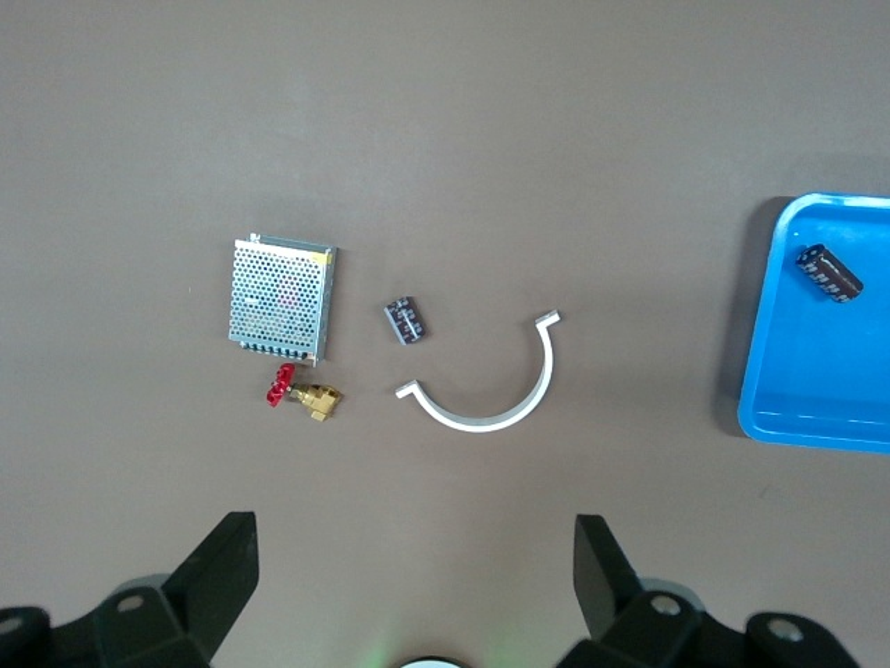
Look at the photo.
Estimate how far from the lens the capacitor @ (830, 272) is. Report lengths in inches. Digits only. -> 21.2
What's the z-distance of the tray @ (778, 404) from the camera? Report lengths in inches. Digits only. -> 23.6
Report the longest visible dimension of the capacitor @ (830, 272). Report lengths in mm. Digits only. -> 69
